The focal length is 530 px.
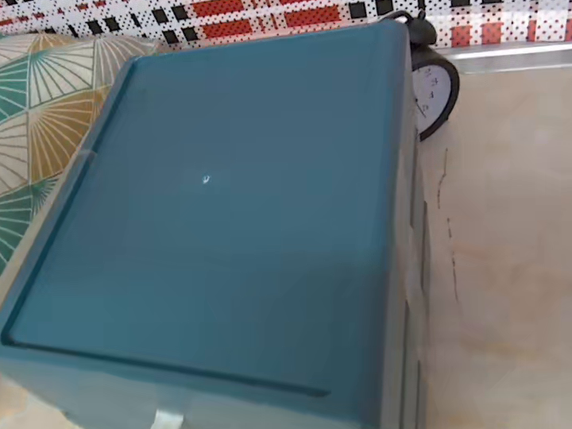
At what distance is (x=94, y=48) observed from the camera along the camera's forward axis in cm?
57.2

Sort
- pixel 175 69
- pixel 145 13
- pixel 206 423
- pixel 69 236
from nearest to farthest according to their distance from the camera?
pixel 206 423 → pixel 69 236 → pixel 175 69 → pixel 145 13

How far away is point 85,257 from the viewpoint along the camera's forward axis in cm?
26.3

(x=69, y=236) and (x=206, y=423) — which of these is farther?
(x=69, y=236)

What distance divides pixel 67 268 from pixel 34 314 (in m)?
0.026

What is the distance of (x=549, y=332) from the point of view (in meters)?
0.417

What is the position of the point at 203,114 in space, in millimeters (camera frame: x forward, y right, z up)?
(300, -48, 54)

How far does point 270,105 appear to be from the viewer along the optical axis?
29.1 cm

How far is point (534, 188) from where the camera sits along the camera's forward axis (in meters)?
0.486

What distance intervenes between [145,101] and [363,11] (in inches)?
15.27

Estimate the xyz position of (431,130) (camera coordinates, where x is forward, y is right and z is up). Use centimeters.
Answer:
(53.7, 13.6, 7.7)

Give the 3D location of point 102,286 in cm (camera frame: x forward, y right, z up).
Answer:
(24.9, -8.9, -3.2)

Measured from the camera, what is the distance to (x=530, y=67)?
0.577 meters

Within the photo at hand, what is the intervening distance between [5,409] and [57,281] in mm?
307

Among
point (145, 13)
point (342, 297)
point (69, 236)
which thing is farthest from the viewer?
point (145, 13)

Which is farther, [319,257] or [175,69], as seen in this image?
[175,69]

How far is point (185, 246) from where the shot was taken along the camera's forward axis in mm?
252

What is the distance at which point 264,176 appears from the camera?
26.4 centimetres

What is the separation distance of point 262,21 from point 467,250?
367mm

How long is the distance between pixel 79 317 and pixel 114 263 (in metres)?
0.029

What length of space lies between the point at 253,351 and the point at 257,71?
0.520 ft

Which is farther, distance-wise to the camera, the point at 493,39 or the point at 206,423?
the point at 493,39

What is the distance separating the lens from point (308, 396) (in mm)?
199
